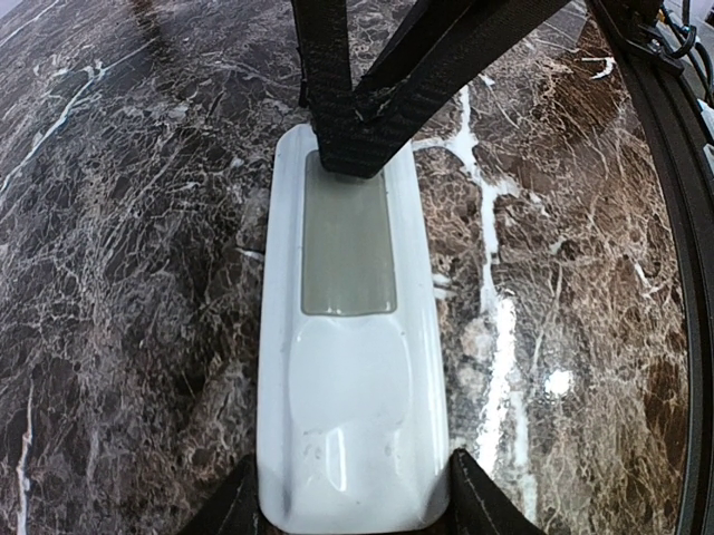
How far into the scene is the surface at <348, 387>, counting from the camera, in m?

0.087m

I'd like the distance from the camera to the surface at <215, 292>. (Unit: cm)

12.1cm

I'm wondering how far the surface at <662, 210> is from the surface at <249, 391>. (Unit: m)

0.197m

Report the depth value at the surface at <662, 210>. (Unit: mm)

141mm

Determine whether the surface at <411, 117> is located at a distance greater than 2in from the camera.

yep

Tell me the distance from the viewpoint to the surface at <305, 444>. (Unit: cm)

8.2cm

